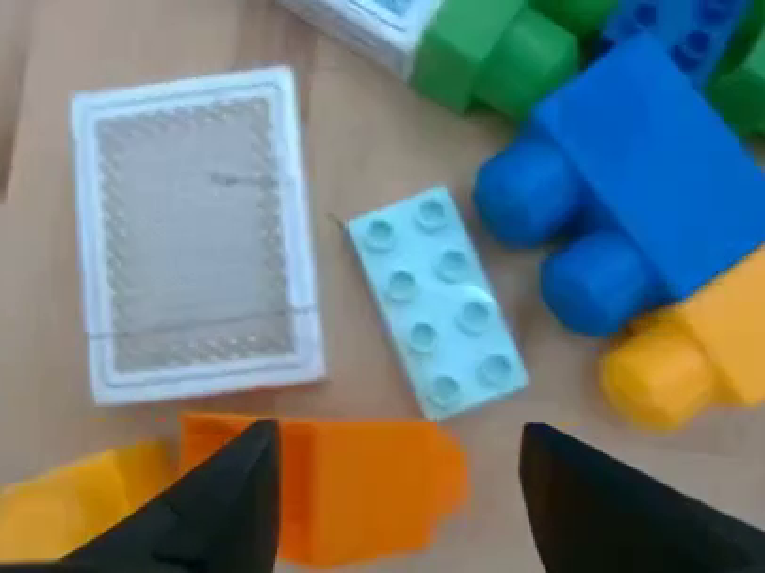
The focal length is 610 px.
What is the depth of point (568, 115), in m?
0.15
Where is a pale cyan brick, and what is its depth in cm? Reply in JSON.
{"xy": [436, 304], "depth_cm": 17.2}
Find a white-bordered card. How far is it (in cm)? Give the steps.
Location: (198, 234)
Edges: (176, 81), (210, 394)
Size in pixels = √((210 - 176)² + (394 - 81)²) = 315 px
True size ≈ 8.7 cm
Distance = focal length · true size / size in pixels = 610 · 8.7 / 315 = 16.8 cm
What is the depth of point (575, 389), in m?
0.18
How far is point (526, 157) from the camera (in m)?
0.16
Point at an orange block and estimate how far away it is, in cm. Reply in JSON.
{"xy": [357, 489], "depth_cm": 13.3}
